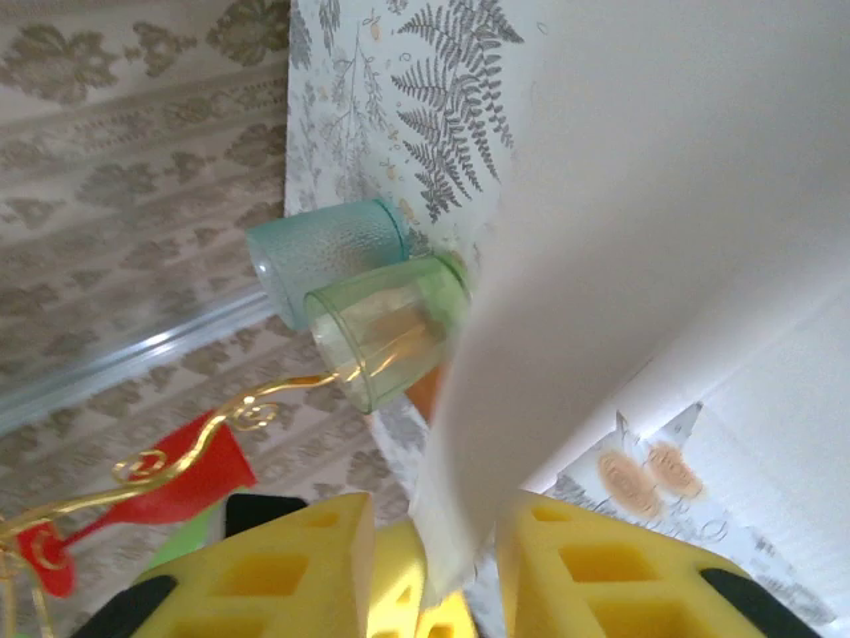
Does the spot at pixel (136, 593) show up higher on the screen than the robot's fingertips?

no

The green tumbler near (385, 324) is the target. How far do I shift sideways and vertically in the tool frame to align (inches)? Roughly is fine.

left by 1, then down by 2

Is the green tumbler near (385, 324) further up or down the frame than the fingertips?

up

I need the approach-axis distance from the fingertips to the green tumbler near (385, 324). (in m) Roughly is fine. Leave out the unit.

0.20

